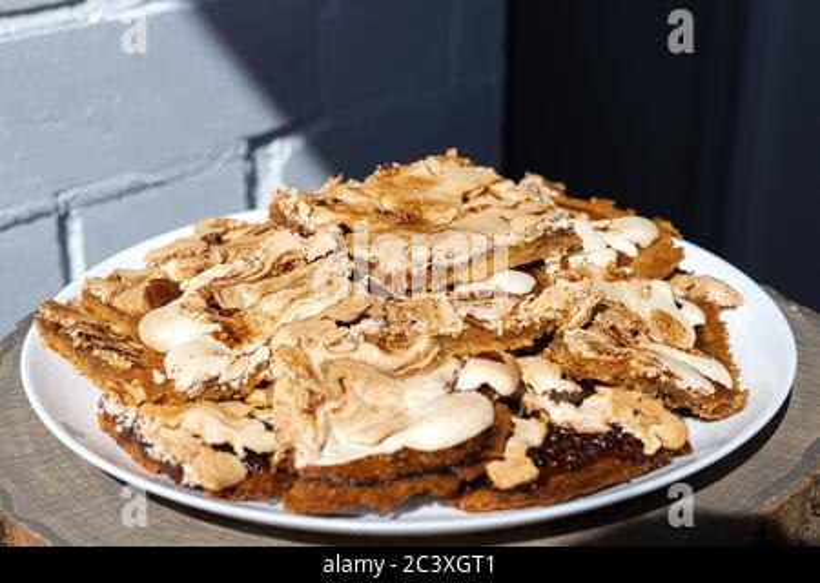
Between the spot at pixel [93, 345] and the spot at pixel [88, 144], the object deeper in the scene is the spot at pixel [88, 144].
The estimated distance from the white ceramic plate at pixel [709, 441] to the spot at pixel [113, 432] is 208 mm.
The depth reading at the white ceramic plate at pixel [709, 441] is 636 mm.
